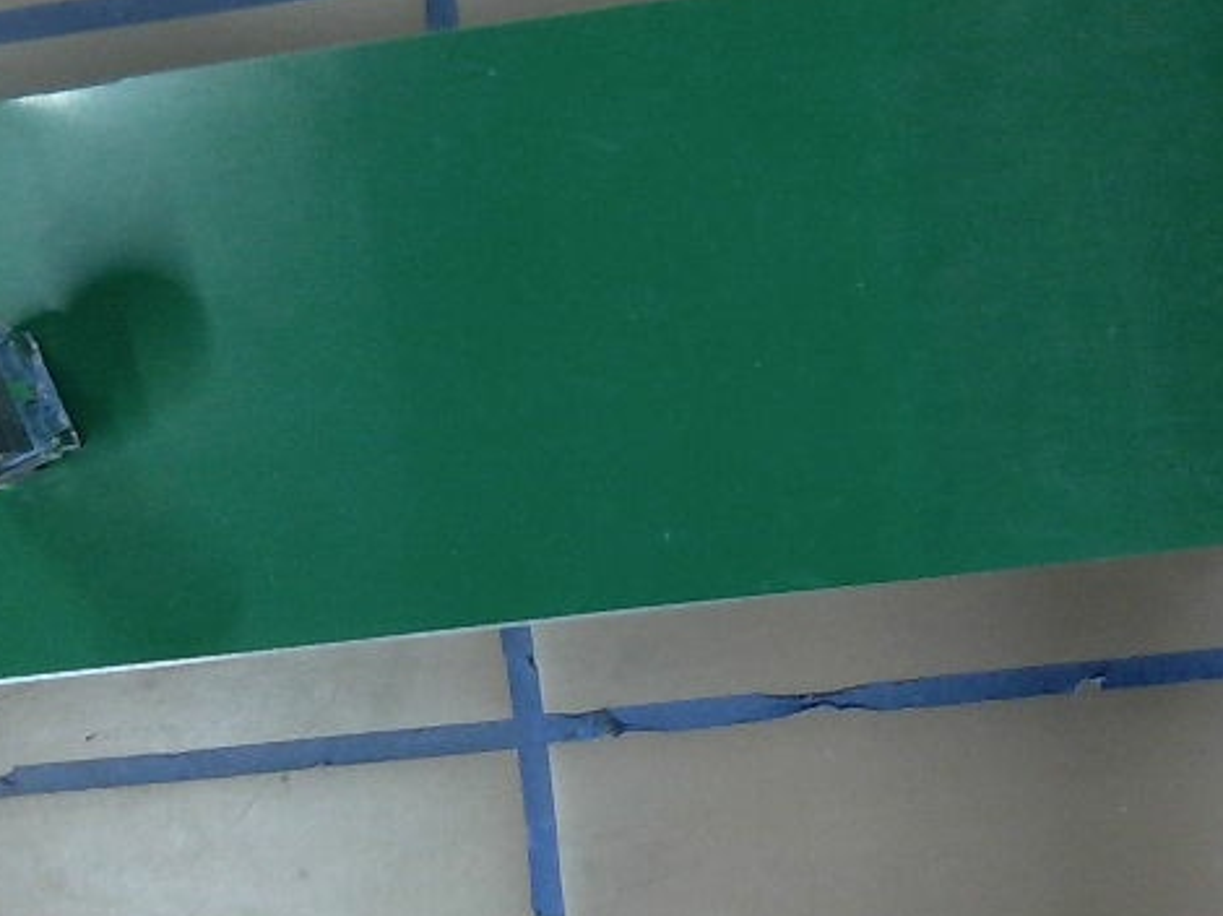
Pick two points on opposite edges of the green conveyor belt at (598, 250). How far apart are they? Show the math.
Real size ~ 14.4 cm
Edges: (573, 18), (637, 605)
Size in the image = sqrt((637 - 573)**2 + (605 - 18)**2) = 590 px
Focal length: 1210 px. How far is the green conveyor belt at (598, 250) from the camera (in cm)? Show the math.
Depth = focal length * real size / size in the image = 1210 * 14.4 / 590 = 29.5 cm
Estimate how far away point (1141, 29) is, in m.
0.285
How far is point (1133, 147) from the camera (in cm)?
29.0
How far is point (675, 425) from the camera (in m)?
0.306
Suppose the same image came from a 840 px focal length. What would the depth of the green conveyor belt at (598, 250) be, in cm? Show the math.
Depth = focal length * real size / size in the image = 840 * 14.4 / 590 = 20.5 cm
